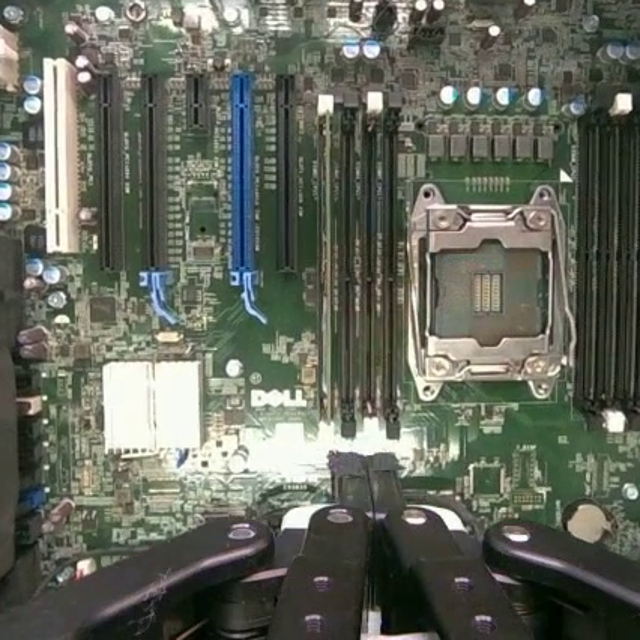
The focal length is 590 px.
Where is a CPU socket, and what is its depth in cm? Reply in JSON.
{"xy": [489, 317], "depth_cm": 28.8}
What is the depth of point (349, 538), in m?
0.099
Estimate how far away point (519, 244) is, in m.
0.281
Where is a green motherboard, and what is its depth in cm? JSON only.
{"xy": [272, 287], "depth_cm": 28.6}
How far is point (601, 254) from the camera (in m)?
0.287
